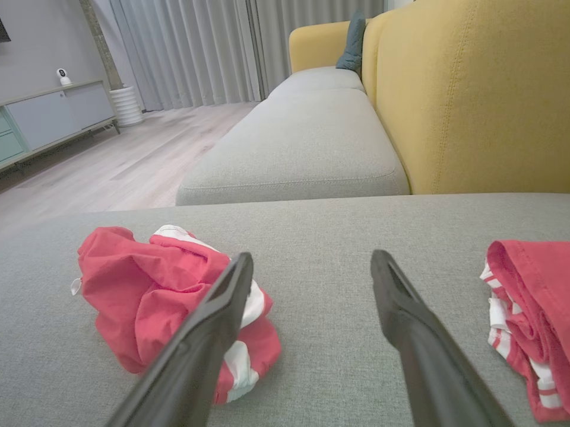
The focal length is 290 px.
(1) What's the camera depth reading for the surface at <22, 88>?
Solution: It's roughly 99.6 inches from the lens.
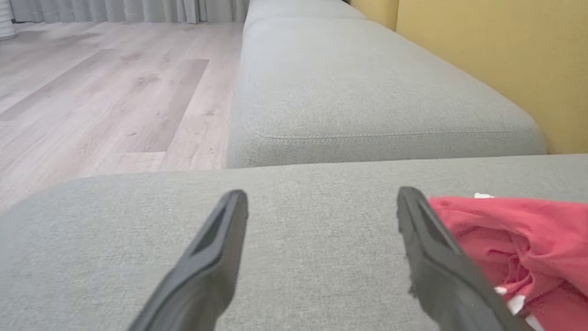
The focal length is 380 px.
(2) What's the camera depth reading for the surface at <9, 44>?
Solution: It's roughly 105.9 inches from the lens.
